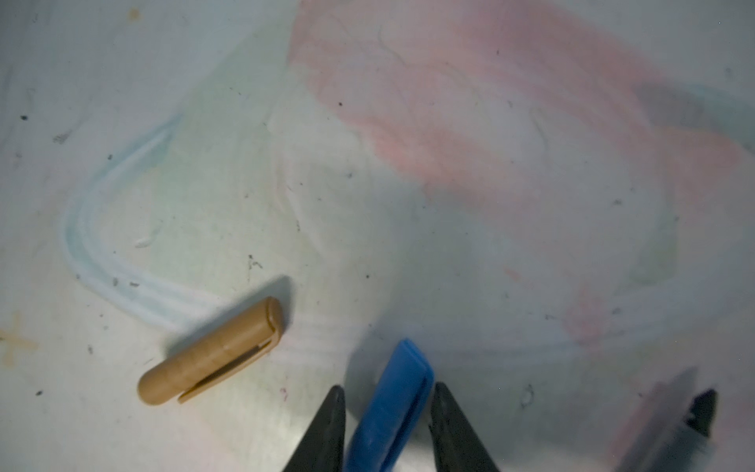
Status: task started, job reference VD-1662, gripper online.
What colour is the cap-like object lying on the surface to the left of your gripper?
Golden brown
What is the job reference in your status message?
The job reference is VD-1662.
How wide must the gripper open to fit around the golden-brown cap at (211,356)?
It measures about 1.7 centimeters.
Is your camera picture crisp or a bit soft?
A bit soft and blurry
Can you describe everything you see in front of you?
I see a pale surface covered with faded pink, blue and green smears and small dark specks. A golden-brown cap with a clip lies on the left, and a blue cap-like object is at my gripper's fingers. At the lower right edge there is part of a grey object with a dark tip, which looks like a marker.
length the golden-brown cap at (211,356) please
Around 5.9 centimeters long.
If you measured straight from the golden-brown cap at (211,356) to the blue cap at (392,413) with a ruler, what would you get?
Best guess: 6.7 centimeters.
